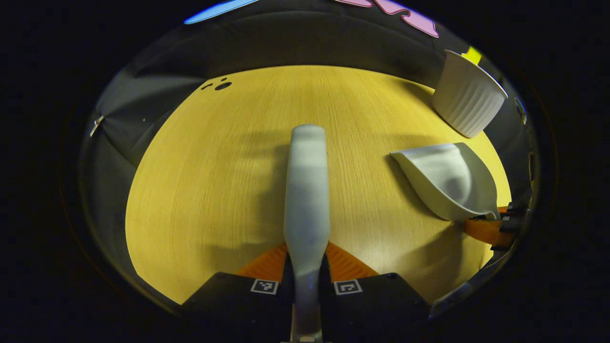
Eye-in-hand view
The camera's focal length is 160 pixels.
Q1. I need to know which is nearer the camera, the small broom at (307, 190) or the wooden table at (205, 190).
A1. the small broom

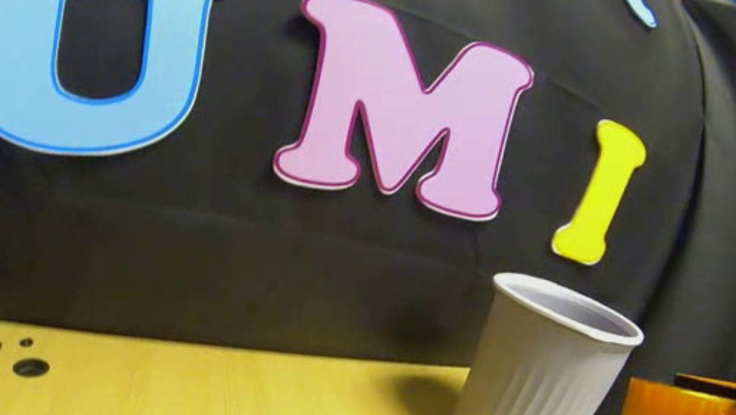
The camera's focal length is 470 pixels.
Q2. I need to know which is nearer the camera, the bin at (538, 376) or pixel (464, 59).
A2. the bin at (538, 376)

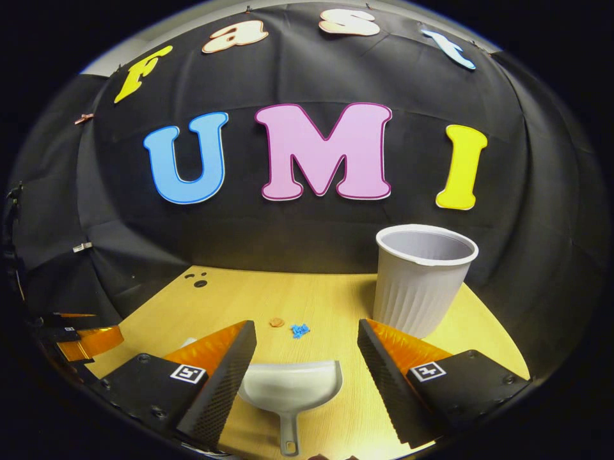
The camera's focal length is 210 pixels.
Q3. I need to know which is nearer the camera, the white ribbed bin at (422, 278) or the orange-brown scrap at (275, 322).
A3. the white ribbed bin

